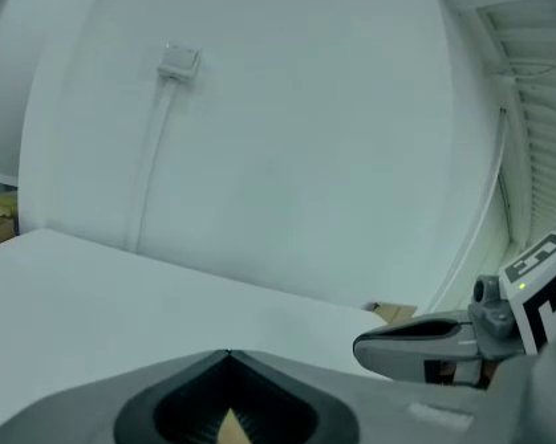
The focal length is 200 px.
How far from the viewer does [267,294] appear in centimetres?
52.7

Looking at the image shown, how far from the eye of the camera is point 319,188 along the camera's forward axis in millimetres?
605

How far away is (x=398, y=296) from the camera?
1.013 metres

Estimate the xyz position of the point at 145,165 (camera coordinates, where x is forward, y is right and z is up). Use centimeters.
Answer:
(41.1, -30.9, 14.9)

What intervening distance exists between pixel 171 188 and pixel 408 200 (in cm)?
85.7

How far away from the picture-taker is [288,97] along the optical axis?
1.630 ft

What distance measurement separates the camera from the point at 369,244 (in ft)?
2.520

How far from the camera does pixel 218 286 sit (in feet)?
1.500

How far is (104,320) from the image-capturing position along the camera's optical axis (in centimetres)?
20.8

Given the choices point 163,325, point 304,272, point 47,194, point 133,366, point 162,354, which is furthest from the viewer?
point 304,272

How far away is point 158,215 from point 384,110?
2.484ft

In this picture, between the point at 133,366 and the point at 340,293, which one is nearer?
the point at 133,366

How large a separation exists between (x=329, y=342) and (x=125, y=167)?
0.651m

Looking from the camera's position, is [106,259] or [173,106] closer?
[106,259]

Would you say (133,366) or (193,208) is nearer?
(133,366)

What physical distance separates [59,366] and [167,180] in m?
0.437

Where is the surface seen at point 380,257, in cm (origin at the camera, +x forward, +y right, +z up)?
(82.3, 42.9, -13.8)

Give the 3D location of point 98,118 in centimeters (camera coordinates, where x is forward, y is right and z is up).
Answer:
(33.2, -39.6, 26.6)

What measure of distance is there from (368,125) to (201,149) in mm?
505

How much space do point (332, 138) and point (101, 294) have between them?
2.210 ft

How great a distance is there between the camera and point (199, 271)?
20.97 inches

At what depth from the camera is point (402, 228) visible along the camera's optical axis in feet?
2.727

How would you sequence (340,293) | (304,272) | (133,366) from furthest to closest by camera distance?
1. (340,293)
2. (304,272)
3. (133,366)
